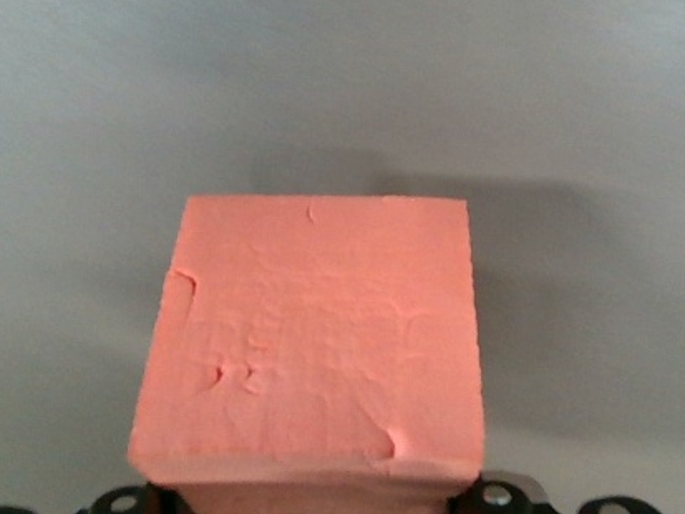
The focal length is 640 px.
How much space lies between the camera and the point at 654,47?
0.524 feet

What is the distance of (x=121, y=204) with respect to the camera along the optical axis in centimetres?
22.8

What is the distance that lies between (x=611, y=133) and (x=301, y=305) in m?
0.103

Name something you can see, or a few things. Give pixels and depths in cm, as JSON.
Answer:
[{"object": "orange block", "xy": [310, 344], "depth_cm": 12.0}]

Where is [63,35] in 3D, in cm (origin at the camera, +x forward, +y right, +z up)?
(21.1, -9.3, 7.4)

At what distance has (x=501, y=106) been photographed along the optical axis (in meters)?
0.177

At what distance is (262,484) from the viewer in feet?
0.383

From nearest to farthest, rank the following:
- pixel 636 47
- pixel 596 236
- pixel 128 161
pixel 636 47 < pixel 596 236 < pixel 128 161

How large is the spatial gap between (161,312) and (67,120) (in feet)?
0.420

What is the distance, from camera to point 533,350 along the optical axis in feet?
0.659

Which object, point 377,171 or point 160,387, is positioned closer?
point 160,387

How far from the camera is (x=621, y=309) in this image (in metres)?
0.188

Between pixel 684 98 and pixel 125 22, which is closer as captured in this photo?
pixel 684 98

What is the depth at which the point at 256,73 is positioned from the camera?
0.640 ft

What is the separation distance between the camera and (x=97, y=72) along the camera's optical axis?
21.2 centimetres

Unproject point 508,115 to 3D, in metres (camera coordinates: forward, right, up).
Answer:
(0.177, 0.047, 0.040)

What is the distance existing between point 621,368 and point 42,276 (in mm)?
209

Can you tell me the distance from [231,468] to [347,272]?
0.042 m
